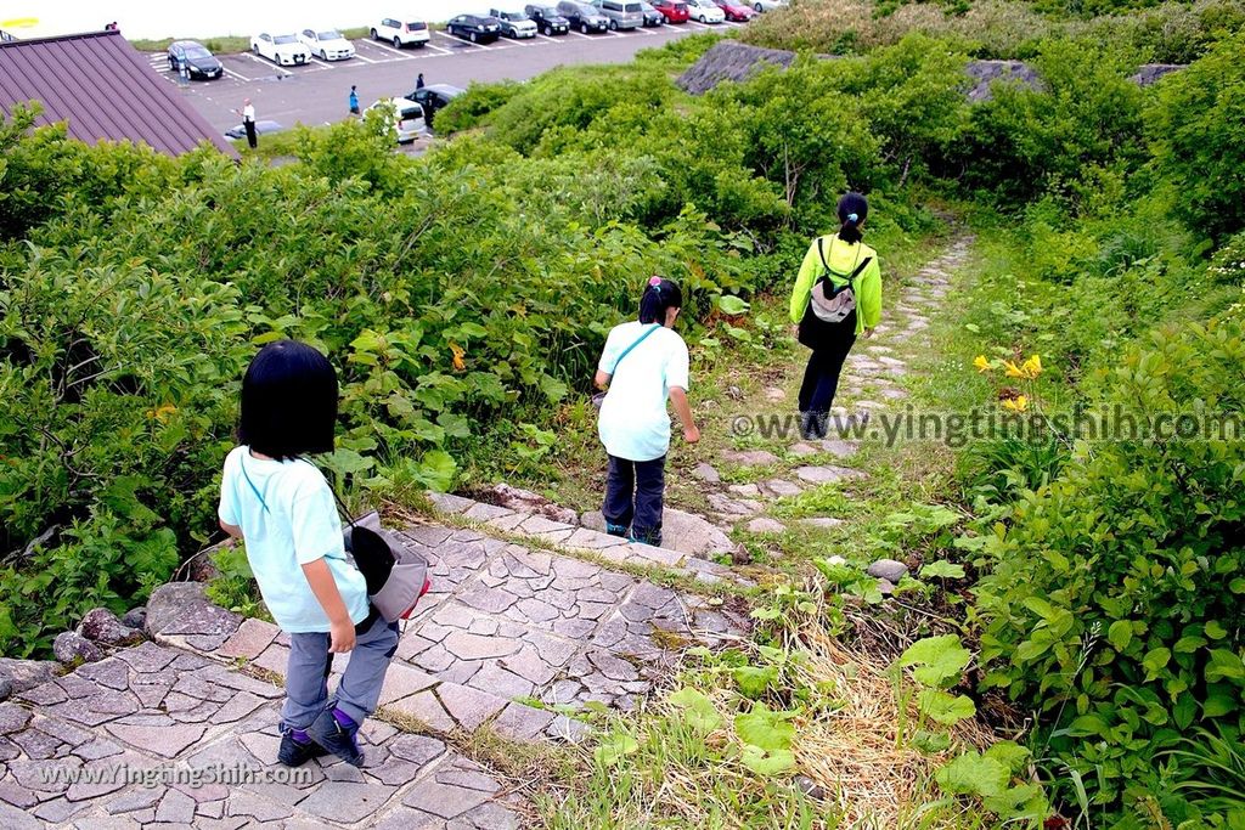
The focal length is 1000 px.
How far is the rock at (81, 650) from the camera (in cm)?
417.2
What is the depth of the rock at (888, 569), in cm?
505.9
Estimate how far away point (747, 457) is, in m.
7.05
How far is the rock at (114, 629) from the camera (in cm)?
432.8
